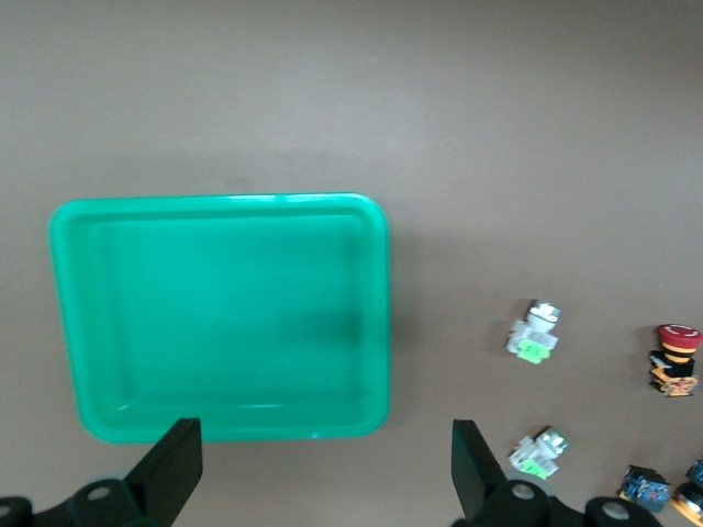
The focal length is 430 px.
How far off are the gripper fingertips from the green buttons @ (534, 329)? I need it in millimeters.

357 millimetres.

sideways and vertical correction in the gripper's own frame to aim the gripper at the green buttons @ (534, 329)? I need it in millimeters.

203 millimetres right, 30 millimetres down.

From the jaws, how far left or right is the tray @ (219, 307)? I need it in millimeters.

139 millimetres left.

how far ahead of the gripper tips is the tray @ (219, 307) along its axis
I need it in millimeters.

302 millimetres.

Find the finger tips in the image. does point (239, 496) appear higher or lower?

Lower.

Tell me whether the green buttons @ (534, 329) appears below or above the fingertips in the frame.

Above.

